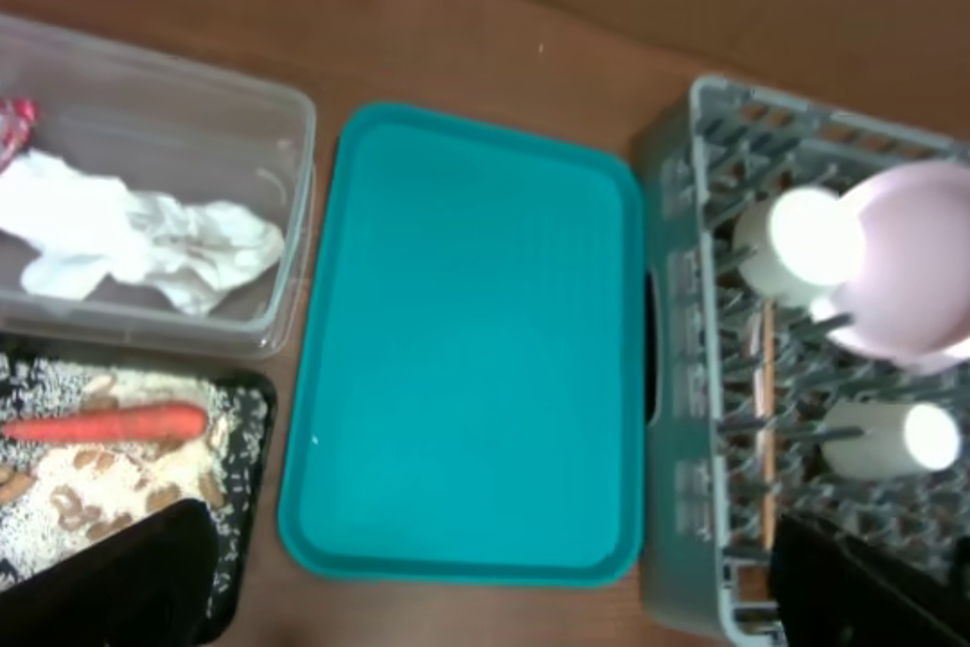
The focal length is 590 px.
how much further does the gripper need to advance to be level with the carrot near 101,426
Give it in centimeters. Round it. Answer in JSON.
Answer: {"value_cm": 27}
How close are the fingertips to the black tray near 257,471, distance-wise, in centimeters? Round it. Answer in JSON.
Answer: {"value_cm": 40}
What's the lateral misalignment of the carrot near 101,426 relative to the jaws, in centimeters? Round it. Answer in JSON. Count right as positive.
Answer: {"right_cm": -28}
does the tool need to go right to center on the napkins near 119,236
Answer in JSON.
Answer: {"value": false}
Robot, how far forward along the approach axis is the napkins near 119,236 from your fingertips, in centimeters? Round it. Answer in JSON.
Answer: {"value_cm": 34}
